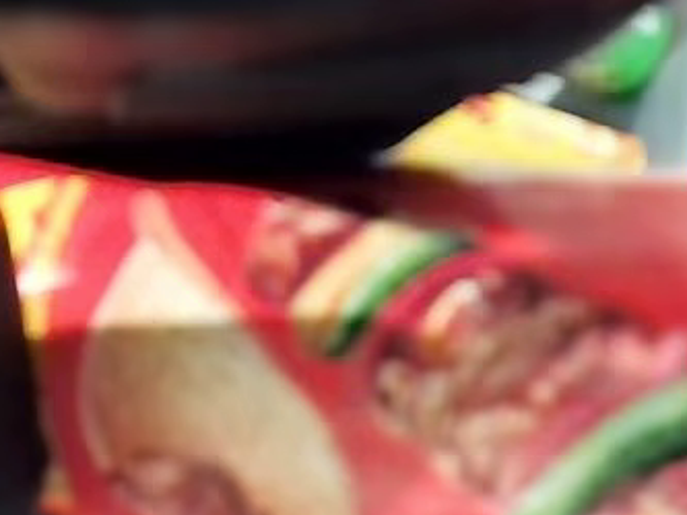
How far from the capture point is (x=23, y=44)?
0.171ft

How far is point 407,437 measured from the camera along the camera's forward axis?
0.268ft

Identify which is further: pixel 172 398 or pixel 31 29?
pixel 172 398

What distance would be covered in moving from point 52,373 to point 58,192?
2.6 centimetres

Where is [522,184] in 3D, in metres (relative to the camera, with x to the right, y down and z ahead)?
(0.021, -0.009, 0.084)

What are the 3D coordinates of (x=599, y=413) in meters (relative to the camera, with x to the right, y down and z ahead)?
(0.030, 0.019, 0.081)

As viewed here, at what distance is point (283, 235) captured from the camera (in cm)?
8.3

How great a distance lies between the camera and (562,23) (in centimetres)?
6.1

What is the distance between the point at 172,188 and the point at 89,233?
0.53 inches

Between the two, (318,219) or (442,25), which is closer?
(442,25)

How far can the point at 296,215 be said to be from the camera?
0.274 feet

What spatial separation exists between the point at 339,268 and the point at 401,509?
3.3 cm

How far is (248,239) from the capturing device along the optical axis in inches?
3.28

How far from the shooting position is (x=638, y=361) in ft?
0.266

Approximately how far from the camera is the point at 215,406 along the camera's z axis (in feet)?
0.266

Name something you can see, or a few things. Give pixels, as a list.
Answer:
- red can (487, 394)
